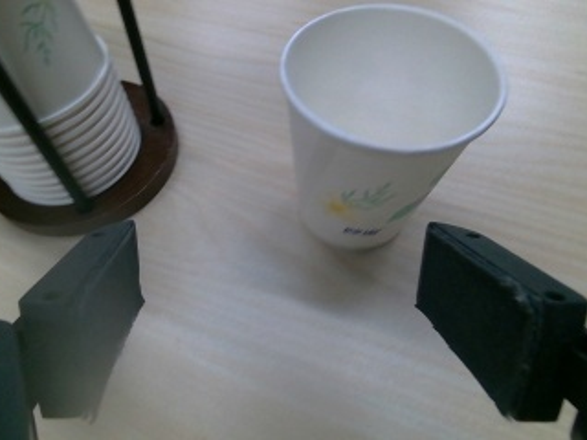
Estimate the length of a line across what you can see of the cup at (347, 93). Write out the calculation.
True size ≈ 7.0 cm
Edges: (289, 43), (442, 174)
Size in pixels = √((442 - 289)² + (174 - 43)²) = 201 px
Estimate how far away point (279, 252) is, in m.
0.187
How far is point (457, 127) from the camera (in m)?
0.149
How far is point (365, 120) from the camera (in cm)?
17.6
